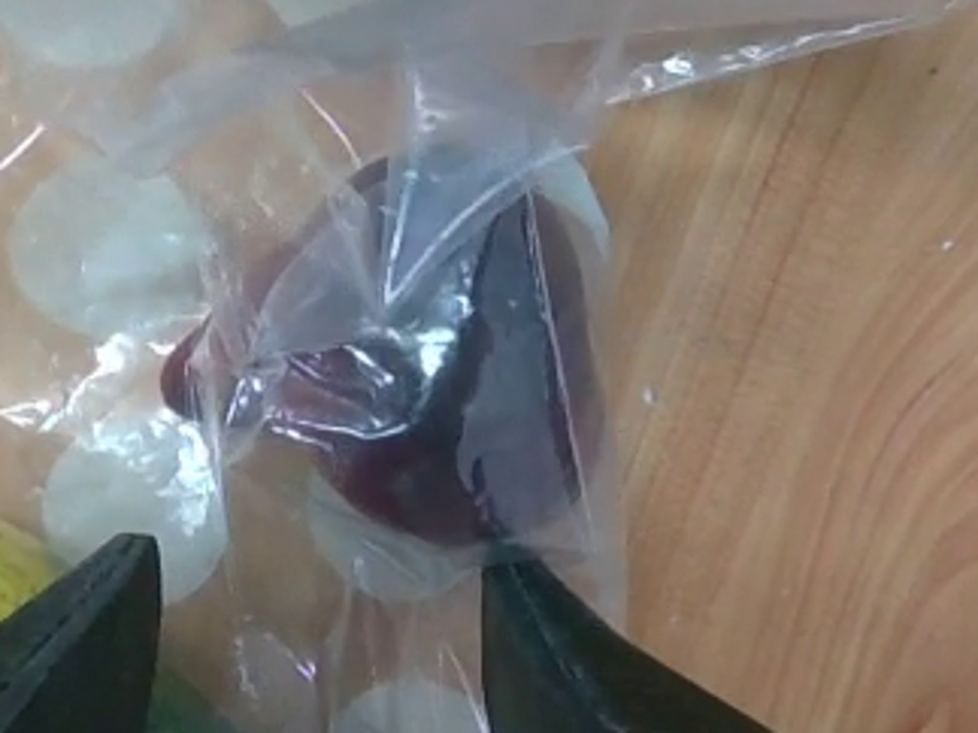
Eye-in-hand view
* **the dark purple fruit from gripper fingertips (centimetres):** 3
